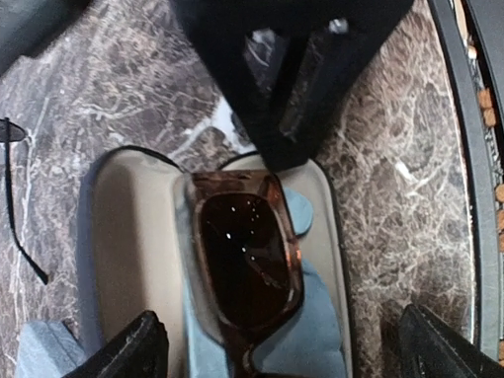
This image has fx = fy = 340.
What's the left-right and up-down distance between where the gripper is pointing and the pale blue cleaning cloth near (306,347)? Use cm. right 0.8 cm; down 2.5 cm
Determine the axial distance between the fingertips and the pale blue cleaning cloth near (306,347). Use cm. ~0.8 cm
